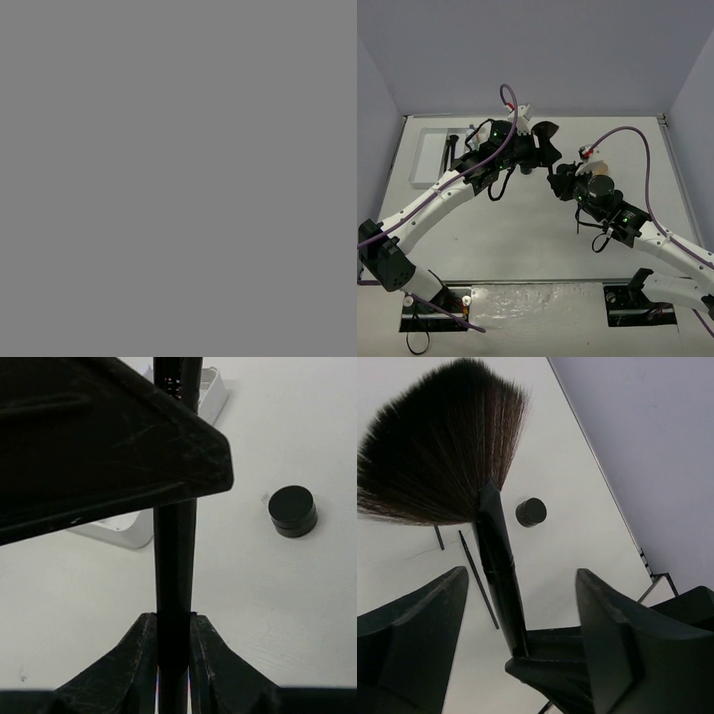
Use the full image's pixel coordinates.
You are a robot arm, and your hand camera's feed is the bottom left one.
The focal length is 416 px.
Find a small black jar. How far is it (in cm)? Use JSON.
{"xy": [292, 511], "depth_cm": 40.9}
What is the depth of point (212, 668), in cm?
9.2
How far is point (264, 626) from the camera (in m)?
0.398
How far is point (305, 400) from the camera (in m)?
0.511
